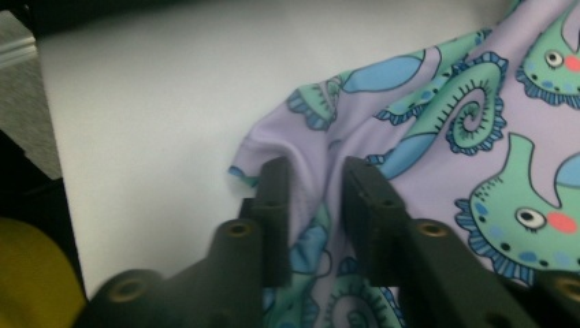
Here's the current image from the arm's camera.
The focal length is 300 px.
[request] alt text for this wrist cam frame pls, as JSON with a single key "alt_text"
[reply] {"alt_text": "Dark gripper fingers over a lilac cloth printed with teal cartoon seahorses, lying on a white surface"}
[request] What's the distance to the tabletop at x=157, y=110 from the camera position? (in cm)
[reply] 12.8
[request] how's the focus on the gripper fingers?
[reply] Soft, they're blurry
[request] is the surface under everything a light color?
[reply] Yes, it's white
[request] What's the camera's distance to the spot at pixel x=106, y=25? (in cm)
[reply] 14.7
